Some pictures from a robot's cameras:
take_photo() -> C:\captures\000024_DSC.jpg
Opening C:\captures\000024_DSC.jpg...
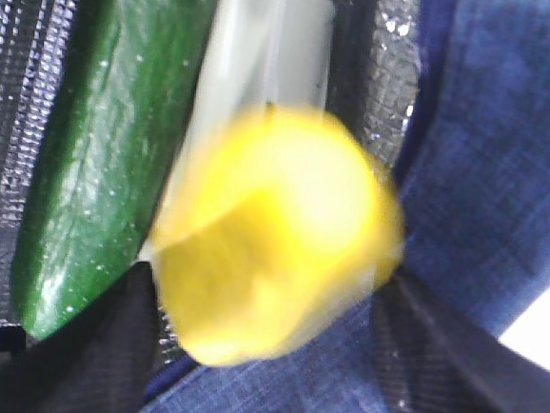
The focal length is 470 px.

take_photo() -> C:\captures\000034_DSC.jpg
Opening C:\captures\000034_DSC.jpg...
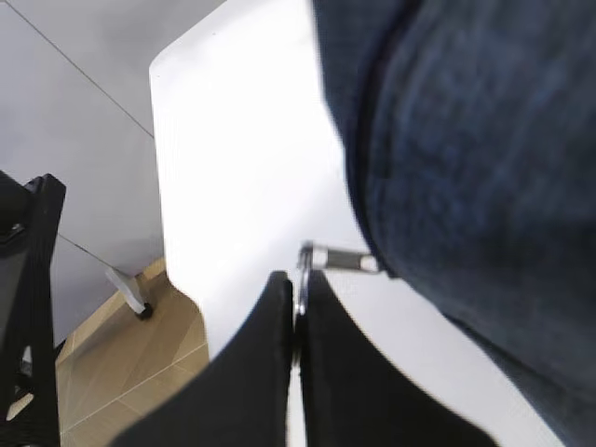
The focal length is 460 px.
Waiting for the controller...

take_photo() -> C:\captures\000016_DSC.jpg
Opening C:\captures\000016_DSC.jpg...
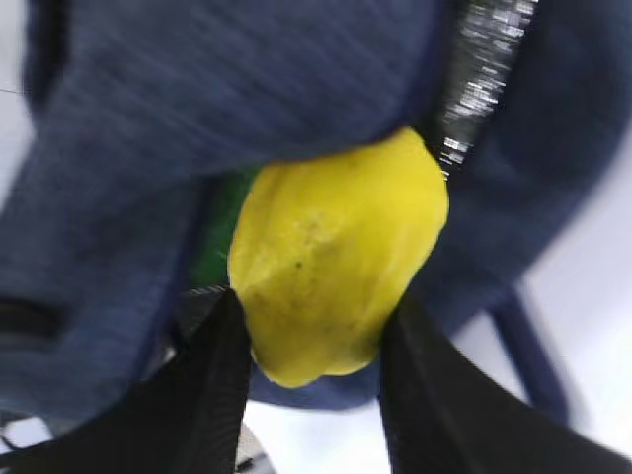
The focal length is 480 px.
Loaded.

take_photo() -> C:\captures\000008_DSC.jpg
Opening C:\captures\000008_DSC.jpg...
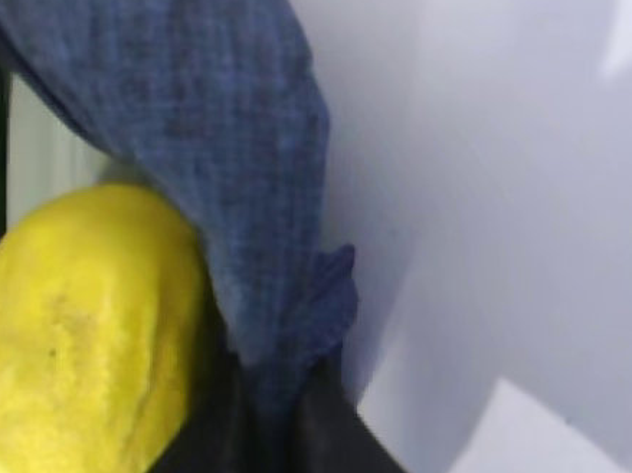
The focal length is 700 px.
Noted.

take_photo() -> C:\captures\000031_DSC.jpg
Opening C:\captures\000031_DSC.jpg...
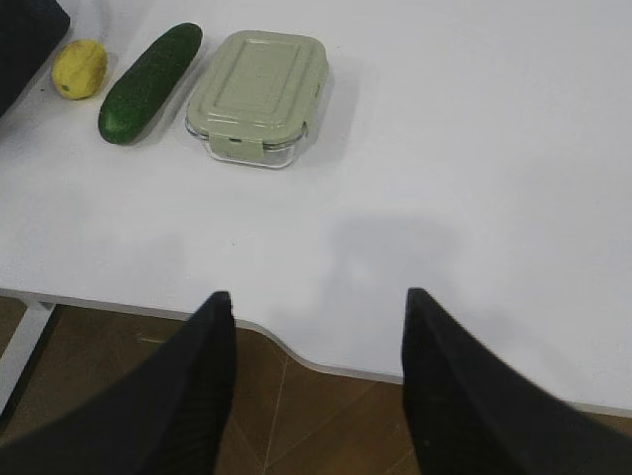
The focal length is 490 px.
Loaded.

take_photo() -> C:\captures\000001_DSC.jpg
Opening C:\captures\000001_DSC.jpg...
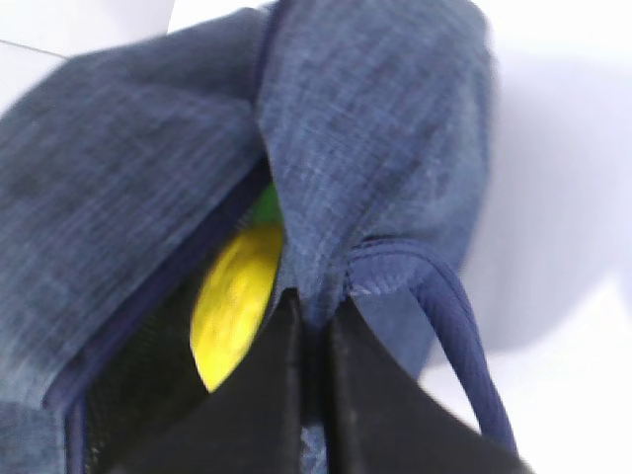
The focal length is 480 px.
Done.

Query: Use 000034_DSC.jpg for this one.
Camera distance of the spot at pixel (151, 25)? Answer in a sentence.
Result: The camera is separated from the spot at pixel (151, 25) by 1.046 meters.
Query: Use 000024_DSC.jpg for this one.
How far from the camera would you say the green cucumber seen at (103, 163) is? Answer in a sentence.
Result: The z-distance from the camera to the green cucumber seen at (103, 163) is 0.151 meters.
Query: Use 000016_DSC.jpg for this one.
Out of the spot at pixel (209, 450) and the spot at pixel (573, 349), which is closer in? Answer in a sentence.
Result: Checking the spot at pixel (209, 450) against the spot at pixel (573, 349), the one with less depth is the spot at pixel (209, 450).
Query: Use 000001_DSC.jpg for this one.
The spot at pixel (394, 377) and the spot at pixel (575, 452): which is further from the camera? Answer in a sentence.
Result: Checking the spot at pixel (394, 377) against the spot at pixel (575, 452), the farther from the camera turns out to be the spot at pixel (575, 452).
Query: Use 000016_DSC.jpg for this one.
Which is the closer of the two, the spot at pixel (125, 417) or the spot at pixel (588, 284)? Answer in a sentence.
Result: The nearer to the camera, of the spot at pixel (125, 417) and the spot at pixel (588, 284), is the spot at pixel (125, 417).
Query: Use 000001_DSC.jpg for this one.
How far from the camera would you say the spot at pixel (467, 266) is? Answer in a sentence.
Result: Along the camera's viewing axis, the spot at pixel (467, 266) is 0.268 meters out.
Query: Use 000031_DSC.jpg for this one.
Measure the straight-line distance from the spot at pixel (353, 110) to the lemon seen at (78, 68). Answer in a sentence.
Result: Measured in 3D, the distance from the spot at pixel (353, 110) to the lemon seen at (78, 68) is 0.270 meters.
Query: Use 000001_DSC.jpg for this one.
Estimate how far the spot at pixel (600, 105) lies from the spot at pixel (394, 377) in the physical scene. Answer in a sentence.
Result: Going straight from the spot at pixel (394, 377) to the spot at pixel (600, 105) covers 0.199 meters.
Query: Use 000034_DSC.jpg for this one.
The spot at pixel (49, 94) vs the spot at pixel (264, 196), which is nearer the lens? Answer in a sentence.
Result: In the depth comparison of the spot at pixel (49, 94) and the spot at pixel (264, 196), the closer one is the spot at pixel (264, 196).
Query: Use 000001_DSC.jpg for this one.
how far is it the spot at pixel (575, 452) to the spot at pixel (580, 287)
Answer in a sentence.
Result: The spot at pixel (575, 452) and the spot at pixel (580, 287) sit about 0.073 meters from each other.
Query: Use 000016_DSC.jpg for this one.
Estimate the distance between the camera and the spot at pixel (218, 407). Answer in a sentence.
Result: The scene depth at the spot at pixel (218, 407) is 0.076 meters.
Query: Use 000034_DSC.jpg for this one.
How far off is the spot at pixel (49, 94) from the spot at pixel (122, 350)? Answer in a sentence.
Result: The spot at pixel (122, 350) and the spot at pixel (49, 94) sit about 0.792 meters from each other.
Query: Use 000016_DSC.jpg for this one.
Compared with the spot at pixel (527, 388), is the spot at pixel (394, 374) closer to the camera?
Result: Yes.
